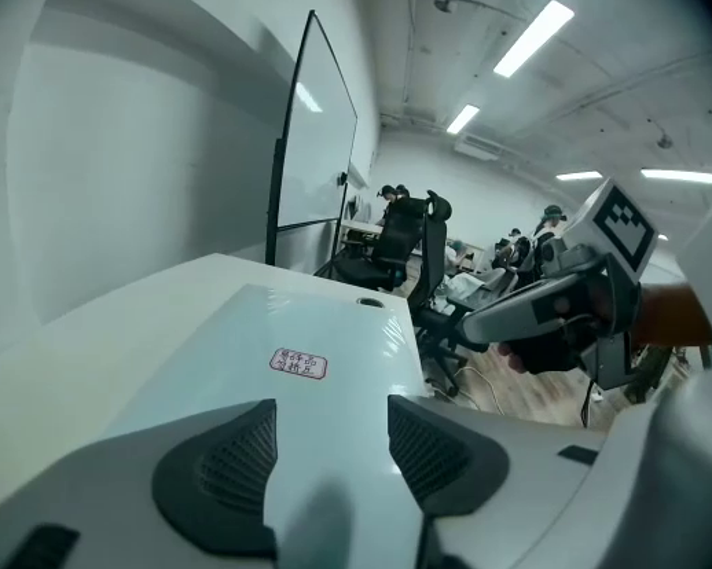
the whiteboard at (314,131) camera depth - 32.0 inches
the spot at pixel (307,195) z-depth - 37.4 inches
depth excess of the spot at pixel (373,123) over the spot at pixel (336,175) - 71.7 inches
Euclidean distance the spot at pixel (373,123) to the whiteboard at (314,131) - 126.2 inches
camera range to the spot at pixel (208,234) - 28.8 inches
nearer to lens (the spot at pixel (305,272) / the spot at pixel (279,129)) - The spot at pixel (279,129)
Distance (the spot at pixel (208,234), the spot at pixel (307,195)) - 19.2 inches
